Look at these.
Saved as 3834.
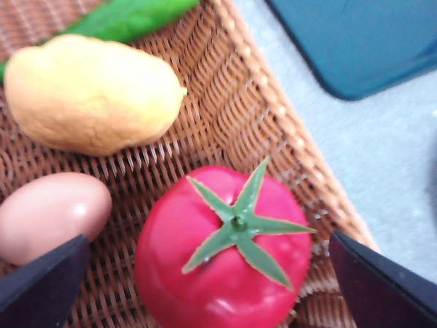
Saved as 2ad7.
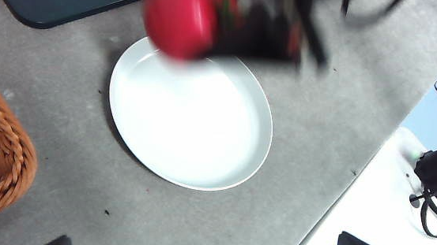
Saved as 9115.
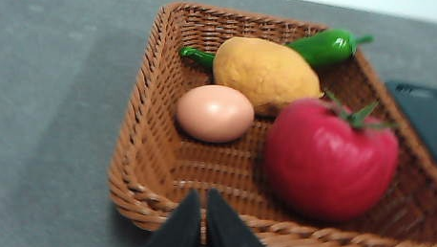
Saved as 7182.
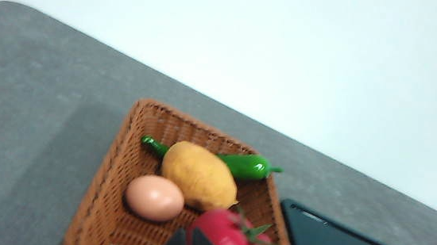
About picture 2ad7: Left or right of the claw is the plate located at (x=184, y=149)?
Left
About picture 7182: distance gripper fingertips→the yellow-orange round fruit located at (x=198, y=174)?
256 millimetres
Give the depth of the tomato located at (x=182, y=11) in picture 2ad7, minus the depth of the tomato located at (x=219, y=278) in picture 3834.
85 millimetres
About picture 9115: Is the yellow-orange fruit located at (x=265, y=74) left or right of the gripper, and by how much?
Right 48 millimetres
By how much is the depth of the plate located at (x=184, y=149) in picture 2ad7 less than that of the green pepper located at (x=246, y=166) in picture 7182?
64 millimetres
